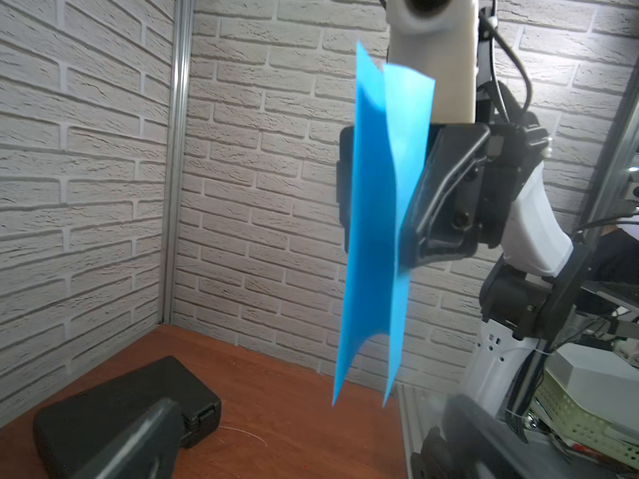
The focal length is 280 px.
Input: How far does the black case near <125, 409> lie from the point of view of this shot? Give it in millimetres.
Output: 469 millimetres
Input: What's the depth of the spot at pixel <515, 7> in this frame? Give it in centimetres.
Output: 59.5 centimetres
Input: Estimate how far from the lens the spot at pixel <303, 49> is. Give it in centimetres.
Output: 69.4 centimetres
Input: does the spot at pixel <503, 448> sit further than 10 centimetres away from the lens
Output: No
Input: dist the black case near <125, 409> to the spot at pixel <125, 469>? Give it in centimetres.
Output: 54.1 centimetres
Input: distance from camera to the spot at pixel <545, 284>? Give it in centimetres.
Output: 39.0 centimetres
